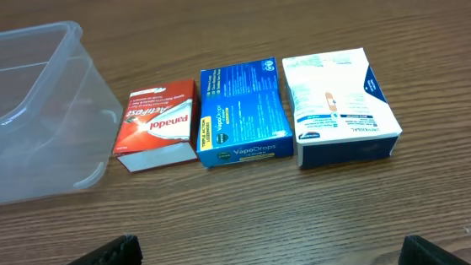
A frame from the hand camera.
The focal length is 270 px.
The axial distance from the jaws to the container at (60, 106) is 13.9 cm.
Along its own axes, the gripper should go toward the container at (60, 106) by 16.6 cm left and 1.3 cm up.
